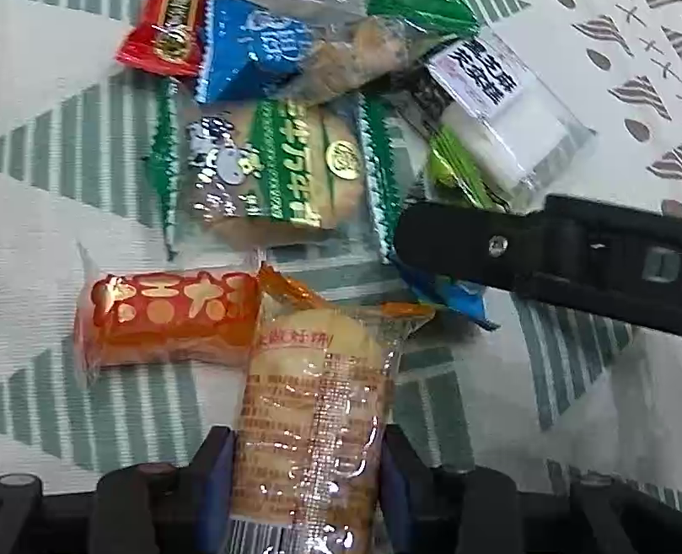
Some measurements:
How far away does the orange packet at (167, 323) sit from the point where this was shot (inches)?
6.5 in, roughly.

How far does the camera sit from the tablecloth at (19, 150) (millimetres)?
182 mm, roughly.

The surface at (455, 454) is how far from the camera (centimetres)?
19.1 cm, roughly.

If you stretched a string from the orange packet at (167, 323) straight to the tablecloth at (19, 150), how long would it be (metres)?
That's roughly 0.080 m.

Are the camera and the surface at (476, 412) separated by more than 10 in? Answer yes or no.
No

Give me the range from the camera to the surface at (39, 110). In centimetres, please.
18.9 cm or so.

